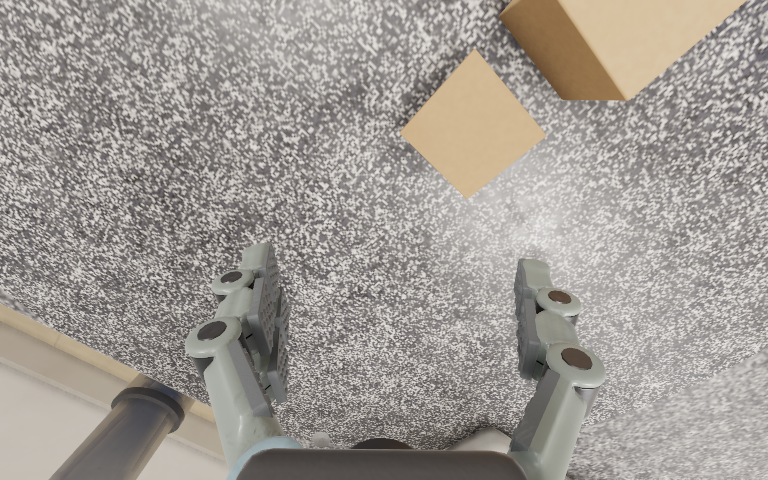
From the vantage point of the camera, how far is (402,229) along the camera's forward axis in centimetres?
31.1

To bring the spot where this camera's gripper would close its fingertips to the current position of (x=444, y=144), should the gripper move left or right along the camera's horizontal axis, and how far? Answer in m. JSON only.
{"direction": "right", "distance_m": 0.047}

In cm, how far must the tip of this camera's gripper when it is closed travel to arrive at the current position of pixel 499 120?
16.8

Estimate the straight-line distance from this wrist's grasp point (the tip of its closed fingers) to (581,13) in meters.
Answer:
0.18

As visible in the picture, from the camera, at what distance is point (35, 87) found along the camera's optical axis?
0.26 metres

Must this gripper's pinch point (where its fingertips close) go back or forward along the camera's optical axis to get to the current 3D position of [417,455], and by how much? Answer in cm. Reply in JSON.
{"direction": "back", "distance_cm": 11.4}

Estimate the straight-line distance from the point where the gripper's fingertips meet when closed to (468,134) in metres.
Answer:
0.16

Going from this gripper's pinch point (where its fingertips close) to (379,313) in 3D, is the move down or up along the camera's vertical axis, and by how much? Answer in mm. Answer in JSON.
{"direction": "down", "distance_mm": 76}

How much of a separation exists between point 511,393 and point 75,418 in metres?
2.27

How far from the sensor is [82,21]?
9.33 inches

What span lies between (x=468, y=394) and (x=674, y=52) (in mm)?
436

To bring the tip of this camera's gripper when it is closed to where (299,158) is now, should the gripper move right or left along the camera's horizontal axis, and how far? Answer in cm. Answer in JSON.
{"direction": "left", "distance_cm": 9.0}

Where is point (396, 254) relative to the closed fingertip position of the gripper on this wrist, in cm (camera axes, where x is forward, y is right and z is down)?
(18.0, 0.8, -0.2)

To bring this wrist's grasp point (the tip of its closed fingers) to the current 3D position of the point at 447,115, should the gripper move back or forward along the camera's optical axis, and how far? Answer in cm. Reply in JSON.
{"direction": "forward", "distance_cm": 8.9}

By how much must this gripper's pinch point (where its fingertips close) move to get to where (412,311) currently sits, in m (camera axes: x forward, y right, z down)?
(0.217, 0.030, 0.073)

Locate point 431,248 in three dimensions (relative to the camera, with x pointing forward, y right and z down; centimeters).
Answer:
(32.0, 5.4, 1.0)

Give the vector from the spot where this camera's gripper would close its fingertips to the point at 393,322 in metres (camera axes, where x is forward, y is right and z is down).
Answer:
(0.226, 0.006, 0.090)

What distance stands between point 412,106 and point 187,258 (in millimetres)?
310

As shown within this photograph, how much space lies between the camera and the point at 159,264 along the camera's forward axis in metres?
0.34

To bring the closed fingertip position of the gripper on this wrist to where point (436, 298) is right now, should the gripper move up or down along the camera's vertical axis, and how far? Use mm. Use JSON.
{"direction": "down", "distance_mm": 54}
